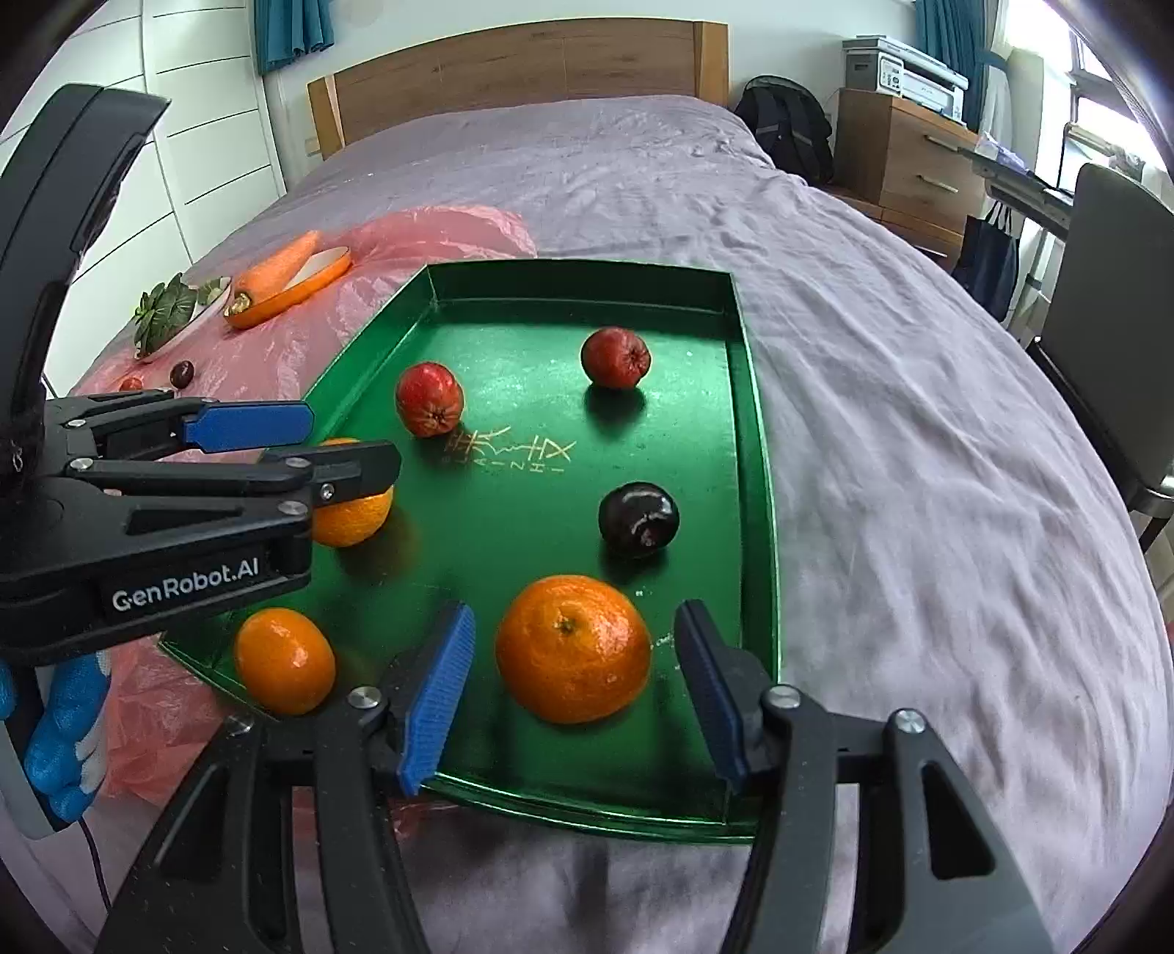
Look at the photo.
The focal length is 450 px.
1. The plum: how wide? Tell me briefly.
0.028 m wide.
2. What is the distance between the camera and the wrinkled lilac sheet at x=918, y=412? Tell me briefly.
Somewhere near 0.191 m.
